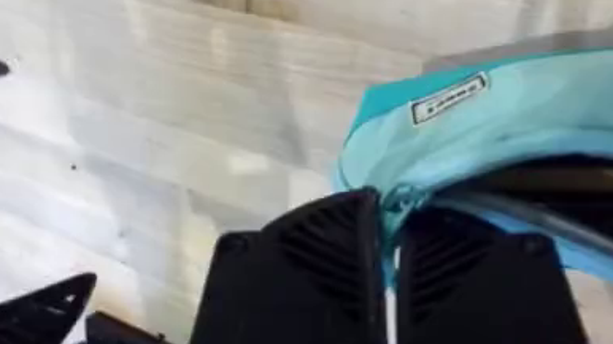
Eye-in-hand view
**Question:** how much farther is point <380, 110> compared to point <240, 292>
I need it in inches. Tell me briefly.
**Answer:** Estimated 4.4 in.

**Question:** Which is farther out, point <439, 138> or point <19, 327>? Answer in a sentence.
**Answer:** Point <19, 327> is more distant.

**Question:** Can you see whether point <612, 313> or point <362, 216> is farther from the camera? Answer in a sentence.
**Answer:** The more distant is point <612, 313>.

